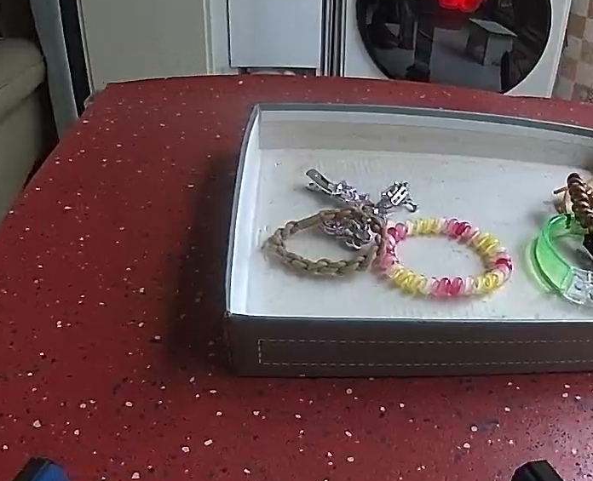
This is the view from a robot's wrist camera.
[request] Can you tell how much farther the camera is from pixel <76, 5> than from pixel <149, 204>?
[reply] ~58.8 cm.
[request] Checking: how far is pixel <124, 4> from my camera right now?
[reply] ~91.7 cm.
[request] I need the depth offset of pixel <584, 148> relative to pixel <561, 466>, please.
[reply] ~19.3 cm.
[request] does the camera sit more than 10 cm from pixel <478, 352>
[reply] Yes.
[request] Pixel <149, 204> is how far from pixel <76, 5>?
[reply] ~82.0 cm.
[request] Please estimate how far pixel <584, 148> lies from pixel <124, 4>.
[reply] ~86.9 cm.
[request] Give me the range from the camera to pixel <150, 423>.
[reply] ~19.8 cm.
